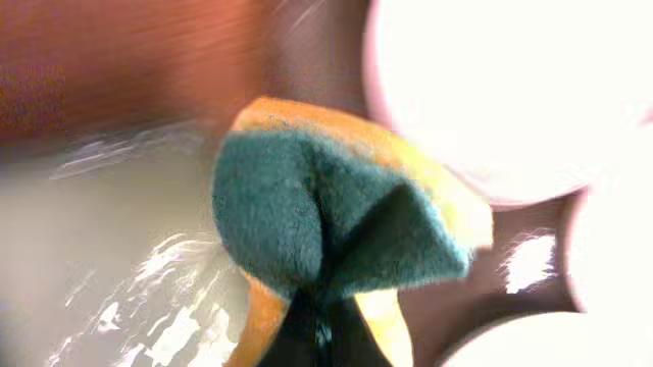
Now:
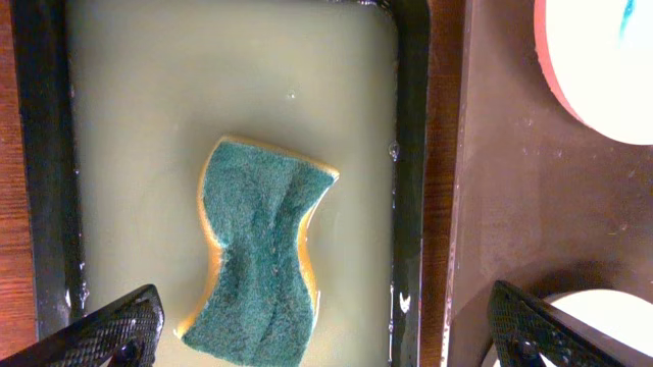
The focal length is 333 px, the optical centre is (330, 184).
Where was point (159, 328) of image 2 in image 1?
on the gripper
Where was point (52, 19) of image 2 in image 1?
out of view
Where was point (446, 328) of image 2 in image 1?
out of view
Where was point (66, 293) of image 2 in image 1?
out of view
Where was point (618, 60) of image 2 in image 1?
[502, 75]
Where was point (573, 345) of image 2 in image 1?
on the gripper
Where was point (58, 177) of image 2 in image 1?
out of view
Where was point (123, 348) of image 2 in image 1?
on the gripper
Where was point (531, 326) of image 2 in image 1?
on the gripper
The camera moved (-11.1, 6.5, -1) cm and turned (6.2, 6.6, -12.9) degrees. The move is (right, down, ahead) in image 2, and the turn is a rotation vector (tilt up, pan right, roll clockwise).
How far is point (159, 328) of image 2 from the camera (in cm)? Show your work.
In image 1: it moves with the camera, so can't triangulate
Depth by eye ≈ 9.6 cm
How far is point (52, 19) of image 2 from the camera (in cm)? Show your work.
In image 1: out of view, so can't triangulate
Depth by eye ≈ 16.5 cm
